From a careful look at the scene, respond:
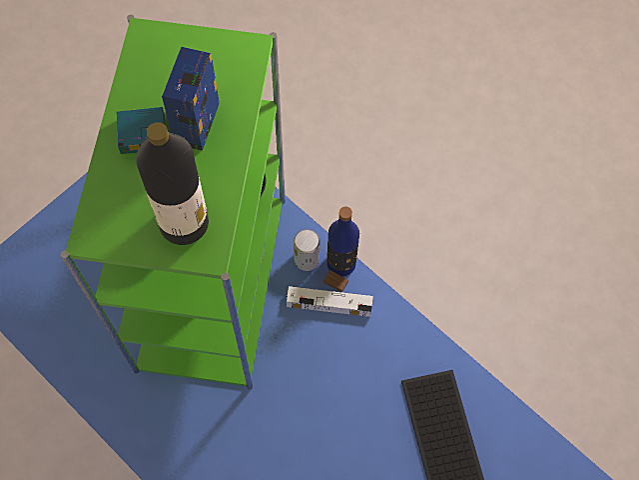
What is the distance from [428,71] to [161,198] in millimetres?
2462

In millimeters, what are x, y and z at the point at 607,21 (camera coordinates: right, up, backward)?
(1205, 913, -3829)

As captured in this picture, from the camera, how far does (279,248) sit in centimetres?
239.0

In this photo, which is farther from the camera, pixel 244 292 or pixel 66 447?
pixel 66 447

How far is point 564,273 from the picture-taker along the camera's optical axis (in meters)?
3.363

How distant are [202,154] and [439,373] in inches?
35.59

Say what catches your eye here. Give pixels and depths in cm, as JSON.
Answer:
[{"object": "box", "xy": [136, 127], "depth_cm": 166.3}, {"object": "block", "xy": [335, 281], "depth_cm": 233.4}]

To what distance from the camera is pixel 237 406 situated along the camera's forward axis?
2219 mm

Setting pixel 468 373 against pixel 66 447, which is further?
pixel 66 447

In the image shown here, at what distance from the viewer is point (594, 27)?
3816 millimetres

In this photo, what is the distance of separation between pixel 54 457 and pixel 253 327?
1.185 m

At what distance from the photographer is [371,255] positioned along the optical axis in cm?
338.4

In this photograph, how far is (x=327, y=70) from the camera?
3.714 metres

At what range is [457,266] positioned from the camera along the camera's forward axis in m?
3.370

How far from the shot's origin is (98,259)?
1.589 metres

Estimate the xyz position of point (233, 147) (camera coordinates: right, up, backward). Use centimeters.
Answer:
(-15.9, 17.0, -168.0)

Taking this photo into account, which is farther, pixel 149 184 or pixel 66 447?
pixel 66 447

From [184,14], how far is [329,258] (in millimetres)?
1911
